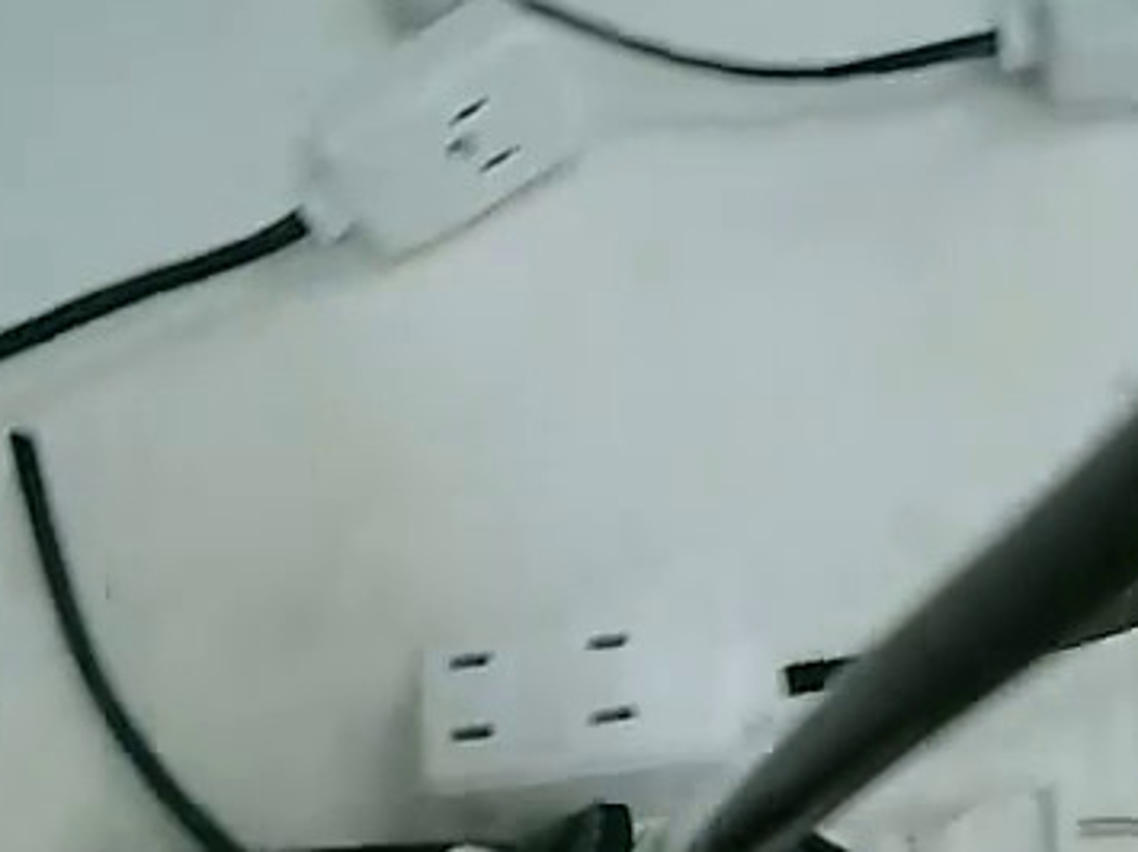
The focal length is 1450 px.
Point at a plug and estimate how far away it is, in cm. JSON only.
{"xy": [476, 113], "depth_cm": 25.3}
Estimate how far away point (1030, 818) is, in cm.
21.7
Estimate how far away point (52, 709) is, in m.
0.250
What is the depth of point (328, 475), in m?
0.260
